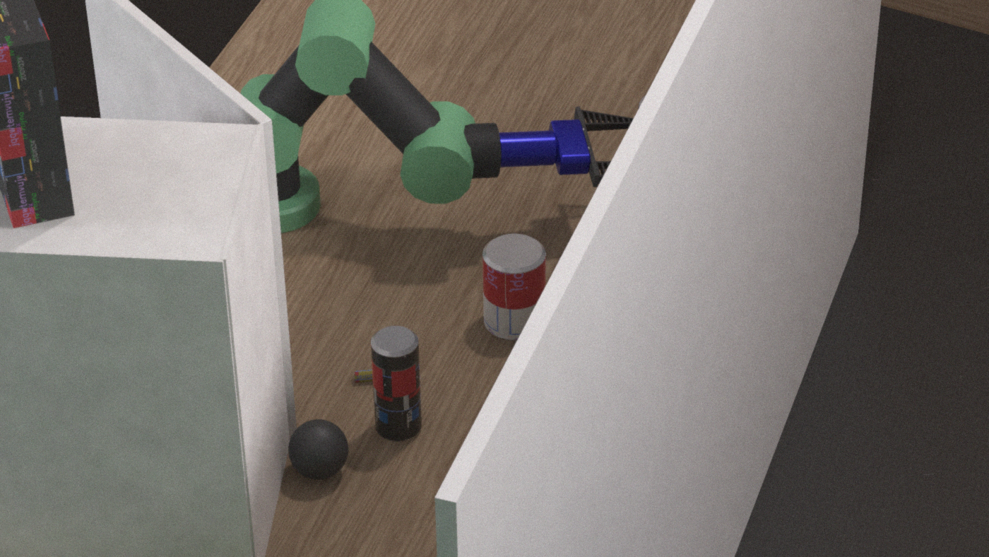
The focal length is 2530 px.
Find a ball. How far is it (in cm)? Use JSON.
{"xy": [318, 449], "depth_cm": 277.9}
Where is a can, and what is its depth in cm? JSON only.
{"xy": [511, 283], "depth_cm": 294.7}
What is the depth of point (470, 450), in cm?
226.6
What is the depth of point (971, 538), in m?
3.823
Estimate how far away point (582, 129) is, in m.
3.102
